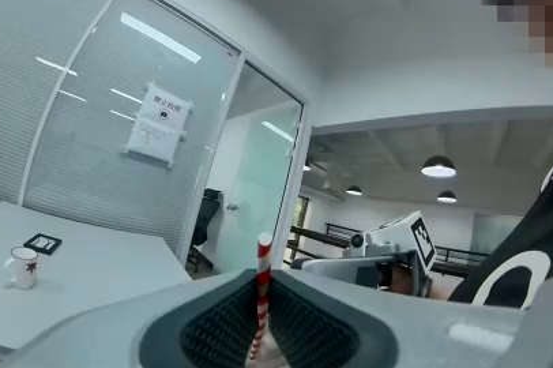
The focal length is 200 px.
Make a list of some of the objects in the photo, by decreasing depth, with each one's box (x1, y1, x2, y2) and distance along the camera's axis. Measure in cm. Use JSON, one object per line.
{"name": "black office chair", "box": [187, 188, 222, 271], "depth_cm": 286.4}
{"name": "black pendant lamp", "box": [421, 155, 456, 179], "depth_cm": 248.8}
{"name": "white paper sign", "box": [138, 83, 193, 132], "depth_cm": 127.4}
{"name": "white paper sign", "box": [127, 114, 181, 166], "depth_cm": 123.6}

